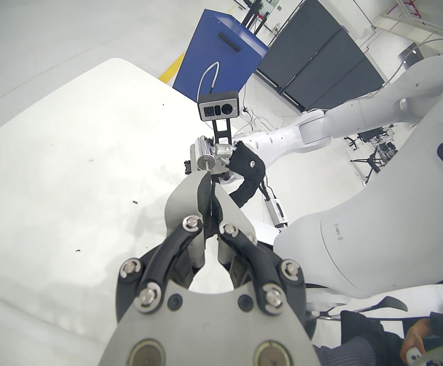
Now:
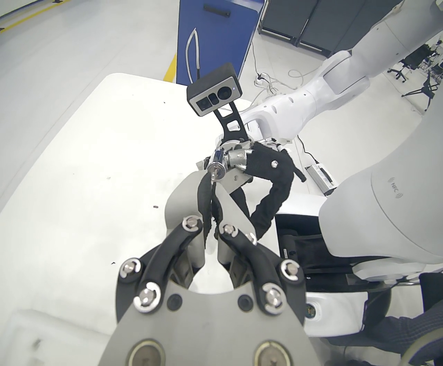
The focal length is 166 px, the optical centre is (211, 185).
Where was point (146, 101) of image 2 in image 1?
[146, 98]
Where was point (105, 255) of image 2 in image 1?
[71, 240]
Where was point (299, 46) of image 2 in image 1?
[282, 95]
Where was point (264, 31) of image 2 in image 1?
[258, 72]
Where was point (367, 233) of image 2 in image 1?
[311, 264]
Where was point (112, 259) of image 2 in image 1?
[78, 247]
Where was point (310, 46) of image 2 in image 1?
[291, 99]
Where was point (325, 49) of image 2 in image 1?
[301, 105]
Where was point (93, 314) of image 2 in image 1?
[46, 302]
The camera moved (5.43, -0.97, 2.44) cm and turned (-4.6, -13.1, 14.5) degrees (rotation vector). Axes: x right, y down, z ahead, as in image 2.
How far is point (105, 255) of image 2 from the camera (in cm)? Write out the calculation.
Same point in image 1: (71, 240)
Lens distortion: too large to triangulate
Depth: about 30.1 cm
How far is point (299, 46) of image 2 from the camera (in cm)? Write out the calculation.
Same point in image 1: (282, 95)
Lens distortion: too large to triangulate
Depth: about 326.7 cm
